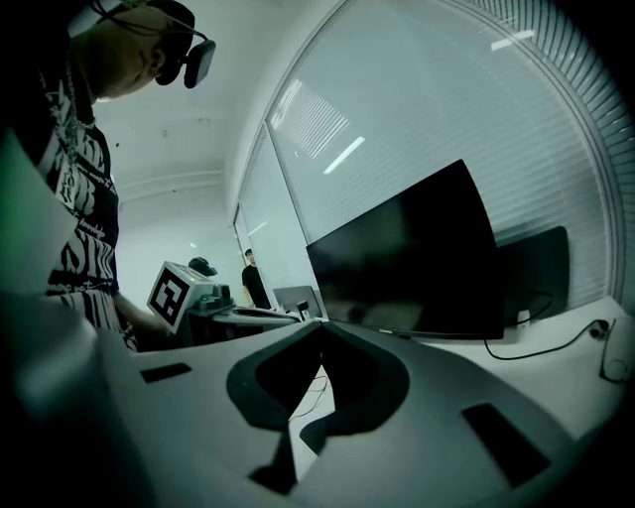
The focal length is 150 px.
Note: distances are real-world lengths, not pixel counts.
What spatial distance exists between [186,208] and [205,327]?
11.498ft

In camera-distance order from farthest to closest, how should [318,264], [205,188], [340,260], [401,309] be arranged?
[205,188] > [318,264] > [340,260] > [401,309]

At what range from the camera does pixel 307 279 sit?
102.0cm

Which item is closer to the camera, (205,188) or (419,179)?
(419,179)

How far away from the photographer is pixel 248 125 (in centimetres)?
127.5

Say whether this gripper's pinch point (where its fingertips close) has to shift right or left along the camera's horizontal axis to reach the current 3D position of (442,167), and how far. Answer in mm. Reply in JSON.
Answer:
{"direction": "right", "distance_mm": 367}

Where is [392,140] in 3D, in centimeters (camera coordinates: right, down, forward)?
(24.8, -38.4, 42.1)

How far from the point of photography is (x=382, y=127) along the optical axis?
42.8 centimetres

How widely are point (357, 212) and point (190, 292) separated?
0.601 meters

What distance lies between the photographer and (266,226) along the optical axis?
1.366m

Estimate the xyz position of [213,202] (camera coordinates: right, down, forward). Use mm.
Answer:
(-2209, -994, 2633)

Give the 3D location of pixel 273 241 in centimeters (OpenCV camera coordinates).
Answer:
(-42.8, -8.5, 131.5)

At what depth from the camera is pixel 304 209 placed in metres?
0.875

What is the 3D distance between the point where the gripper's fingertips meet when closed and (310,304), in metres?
0.954

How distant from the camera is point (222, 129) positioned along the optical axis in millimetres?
1758

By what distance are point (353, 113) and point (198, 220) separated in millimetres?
3187

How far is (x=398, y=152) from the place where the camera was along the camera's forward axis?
0.421 meters

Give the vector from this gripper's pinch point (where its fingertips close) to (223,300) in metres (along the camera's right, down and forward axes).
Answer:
(-0.128, 0.016, 0.075)

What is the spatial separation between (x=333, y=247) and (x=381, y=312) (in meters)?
0.270

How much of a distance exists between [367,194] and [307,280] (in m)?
0.689

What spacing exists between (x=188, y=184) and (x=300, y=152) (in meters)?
3.113

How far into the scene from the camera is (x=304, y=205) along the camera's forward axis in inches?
34.14

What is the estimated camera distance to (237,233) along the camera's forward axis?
8.643 ft

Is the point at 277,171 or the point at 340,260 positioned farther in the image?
the point at 277,171

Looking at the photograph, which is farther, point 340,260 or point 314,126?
point 314,126

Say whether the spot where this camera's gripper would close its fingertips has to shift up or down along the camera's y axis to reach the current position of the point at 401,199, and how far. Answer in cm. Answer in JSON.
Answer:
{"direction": "up", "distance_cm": 17.3}

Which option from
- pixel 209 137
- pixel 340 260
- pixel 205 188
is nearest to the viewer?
pixel 340 260
